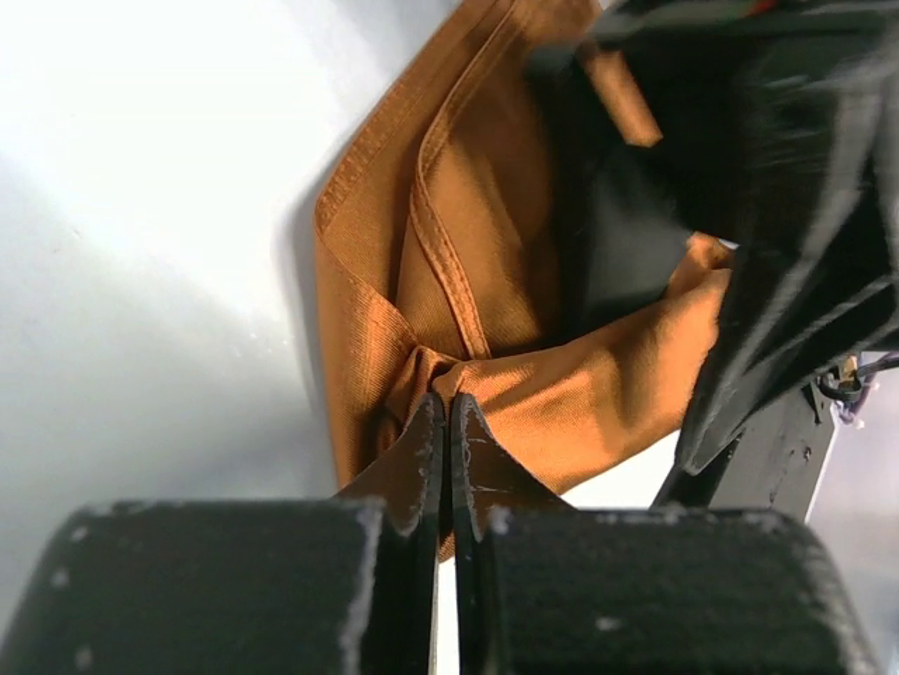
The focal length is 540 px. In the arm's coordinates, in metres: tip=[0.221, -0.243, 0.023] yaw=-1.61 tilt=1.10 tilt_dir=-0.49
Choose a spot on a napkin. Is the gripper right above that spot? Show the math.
Napkin: pixel (464, 253)
Where the gripper would land: (419, 403)
Offset right in the picture ≈ 0.016 m
Offset up in the picture ≈ 0.045 m
Picture right, in the arm's axes = (cos(yaw), sin(yaw)) = (cos(-1.61), sin(-1.61)) = (-0.039, -0.999)
Picture up, in the arm's axes = (-sin(yaw), cos(yaw)) = (0.999, -0.039)
Move = offset right × picture right + offset up × picture up = 0.016 × (-0.039, -0.999) + 0.045 × (0.999, -0.039) = (0.044, -0.018) m
Goal = tip + move = (0.221, -0.243) + (0.044, -0.018) = (0.265, -0.261) m
Distance to move = √(0.044² + (-0.018)²) = 0.048 m
Lined up (within 0.02 m)? 0.048 ≥ 0.02, so no
